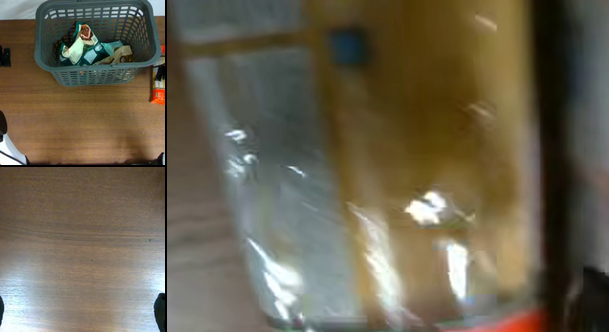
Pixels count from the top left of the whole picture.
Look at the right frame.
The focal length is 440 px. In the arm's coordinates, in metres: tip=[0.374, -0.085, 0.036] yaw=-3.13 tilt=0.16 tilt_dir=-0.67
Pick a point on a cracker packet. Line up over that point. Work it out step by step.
Cracker packet: pixel (394, 140)
Where the gripper would land: (370, 242)
Error right in the image: about 0.005 m
Error up in the image: about 0.027 m
Image right, in the arm's axes = (cos(yaw), sin(yaw)) = (cos(-3.13), sin(-3.13)) = (-1.000, -0.012)
Image up, in the arm's axes = (-sin(yaw), cos(yaw)) = (0.012, -1.000)
Move = error right * image right + error up * image up = 0.005 * (-1.000, -0.012) + 0.027 * (0.012, -1.000) = (-0.005, -0.027) m
New position = tip + move = (0.374, -0.085) + (-0.005, -0.027) = (0.369, -0.112) m
Distance to move = sqrt((-0.005)^2 + (-0.027)^2) = 0.027 m
Lined up already (within 0.02 m)? 0.027 >= 0.02, so no
